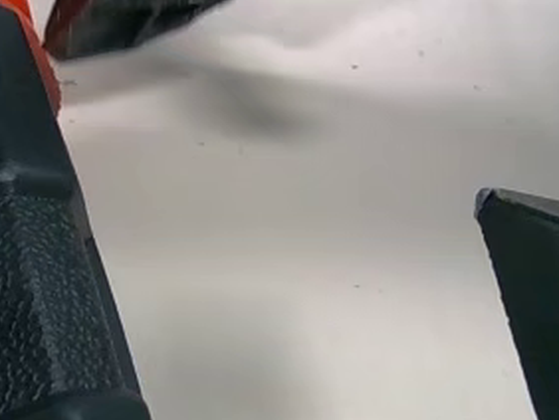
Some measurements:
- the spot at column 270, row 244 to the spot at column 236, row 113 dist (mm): 34
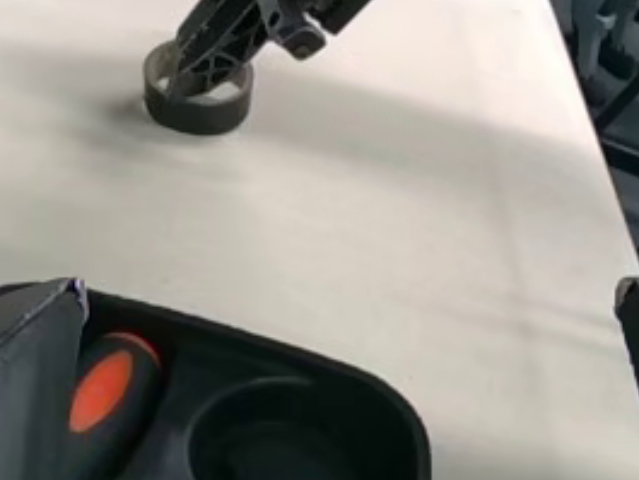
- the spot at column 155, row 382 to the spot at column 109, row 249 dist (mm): 95
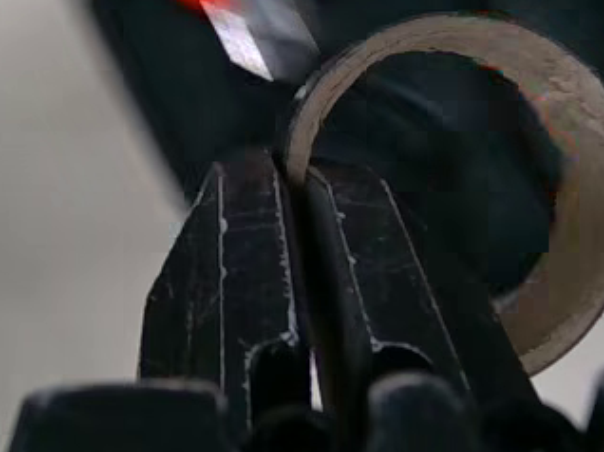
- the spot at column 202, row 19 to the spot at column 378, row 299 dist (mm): 129
